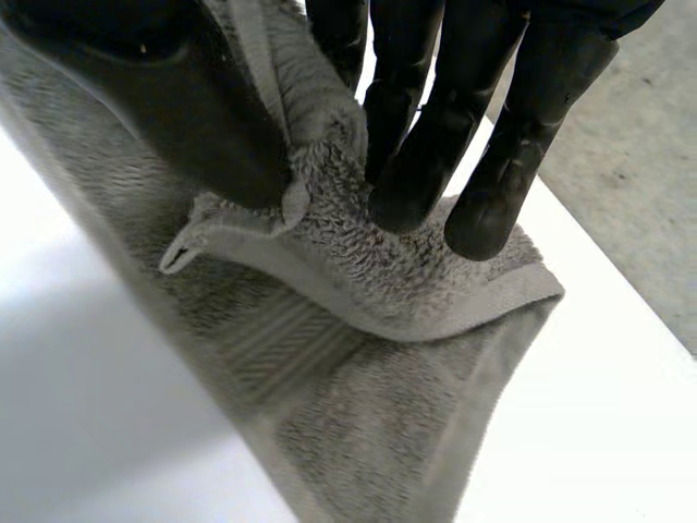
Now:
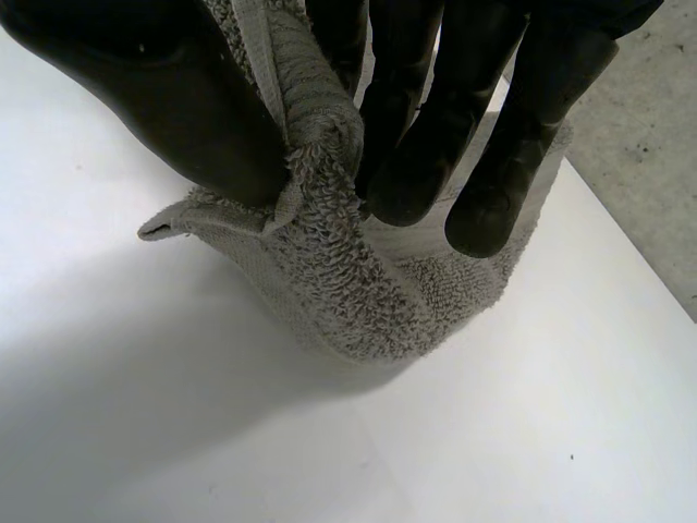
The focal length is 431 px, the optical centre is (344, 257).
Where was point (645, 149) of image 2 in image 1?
[621, 176]
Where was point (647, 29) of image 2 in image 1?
[617, 66]
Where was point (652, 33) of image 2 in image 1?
[621, 69]
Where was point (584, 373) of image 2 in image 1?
[617, 409]
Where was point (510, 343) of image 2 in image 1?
[553, 387]
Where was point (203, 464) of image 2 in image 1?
out of view
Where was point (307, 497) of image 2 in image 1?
out of view
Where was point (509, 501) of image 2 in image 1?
out of view
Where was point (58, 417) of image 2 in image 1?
out of view
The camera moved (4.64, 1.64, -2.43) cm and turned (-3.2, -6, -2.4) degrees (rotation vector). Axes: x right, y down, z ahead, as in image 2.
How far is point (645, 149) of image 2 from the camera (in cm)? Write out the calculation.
Same point in image 1: (621, 176)
Lens distortion: small
Without the rotation = (621, 176) rotated by (3.2, 6, 2.4) degrees = (698, 157)
Parallax in x = 698 - 645 = 53 px
Pixels from centre = 698 - 344 = 354 px
Depth = (focal length * move right - pixels from centre * move ahead) / parallax = (431 * 4.64 - 354 * (-2.43)) / 53 = (1999.84 - (-860.22)) / 53 = 2860.06 / 53 = 54.0 cm
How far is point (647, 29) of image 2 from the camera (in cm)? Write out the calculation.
Same point in image 1: (617, 66)
Lens distortion: small
Without the rotation = (617, 66) rotated by (3.2, 6, 2.4) degrees = (703, 34)
Parallax in x = 703 - 647 = 56 px
Pixels from centre = 703 - 344 = 359 px
Depth = (focal length * move right - pixels from centre * move ahead) / parallax = (431 * 4.64 - 359 * (-2.43)) / 56 = (1999.84 - (-872.37)) / 56 = 2872.21 / 56 = 51.3 cm
